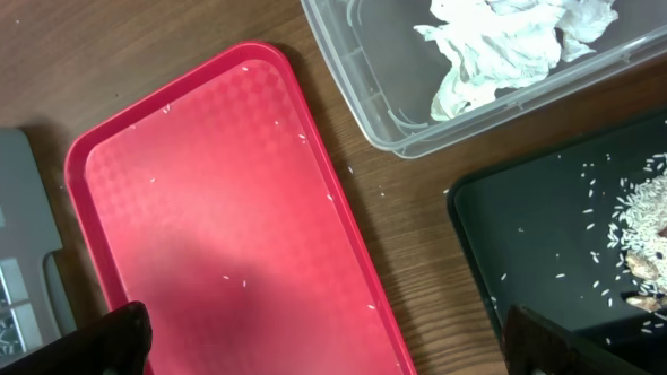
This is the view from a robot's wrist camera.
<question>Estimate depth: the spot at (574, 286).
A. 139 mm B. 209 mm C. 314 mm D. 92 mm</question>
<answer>C.</answer>
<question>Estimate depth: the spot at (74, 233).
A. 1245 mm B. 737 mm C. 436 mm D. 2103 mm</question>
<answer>C.</answer>
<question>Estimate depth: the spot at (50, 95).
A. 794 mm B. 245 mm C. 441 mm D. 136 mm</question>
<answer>C.</answer>
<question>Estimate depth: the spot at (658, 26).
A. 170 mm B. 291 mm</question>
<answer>B.</answer>
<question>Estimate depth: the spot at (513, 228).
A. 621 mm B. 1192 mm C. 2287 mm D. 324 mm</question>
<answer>D.</answer>
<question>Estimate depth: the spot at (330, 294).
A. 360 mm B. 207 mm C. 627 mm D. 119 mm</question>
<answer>A.</answer>
